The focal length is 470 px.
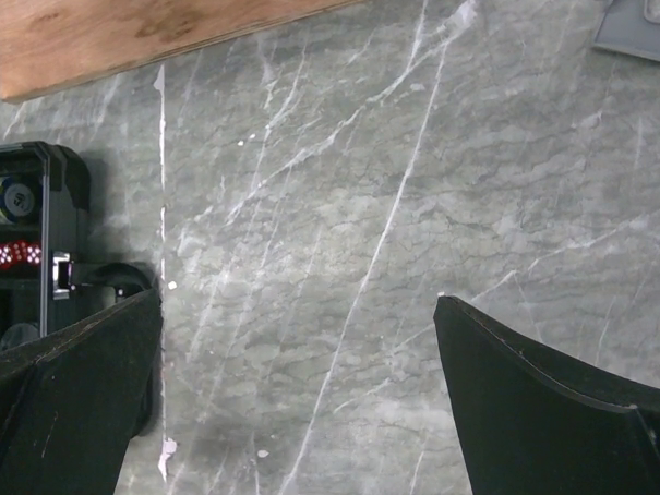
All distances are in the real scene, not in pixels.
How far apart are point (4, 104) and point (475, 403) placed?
0.48 meters

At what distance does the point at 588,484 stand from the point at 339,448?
279 mm

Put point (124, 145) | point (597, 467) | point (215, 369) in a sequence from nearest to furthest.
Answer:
point (597, 467) → point (215, 369) → point (124, 145)

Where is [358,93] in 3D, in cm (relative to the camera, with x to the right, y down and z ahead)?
(1.9, -10.6, 32.5)

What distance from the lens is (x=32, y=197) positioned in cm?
38.1

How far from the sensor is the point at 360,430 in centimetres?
32.1

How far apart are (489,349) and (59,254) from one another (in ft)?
1.11

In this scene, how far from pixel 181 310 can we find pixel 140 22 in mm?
229

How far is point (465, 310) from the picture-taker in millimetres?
127

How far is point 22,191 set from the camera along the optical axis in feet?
1.23

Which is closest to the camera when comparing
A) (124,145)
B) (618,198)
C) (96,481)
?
(96,481)

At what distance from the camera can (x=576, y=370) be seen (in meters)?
0.09

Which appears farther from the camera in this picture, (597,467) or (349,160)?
(349,160)

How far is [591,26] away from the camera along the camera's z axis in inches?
11.22

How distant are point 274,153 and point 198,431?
0.22 meters

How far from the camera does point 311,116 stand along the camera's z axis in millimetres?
335

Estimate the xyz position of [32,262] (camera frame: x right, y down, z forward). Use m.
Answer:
(-0.243, 0.012, 0.375)

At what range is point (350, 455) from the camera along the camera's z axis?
1.057 feet

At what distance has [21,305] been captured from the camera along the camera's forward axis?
399 mm

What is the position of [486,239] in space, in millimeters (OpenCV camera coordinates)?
(98, -5, 300)

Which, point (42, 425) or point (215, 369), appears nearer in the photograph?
point (42, 425)

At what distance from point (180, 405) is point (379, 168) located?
0.23 meters

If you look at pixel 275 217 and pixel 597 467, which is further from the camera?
pixel 275 217
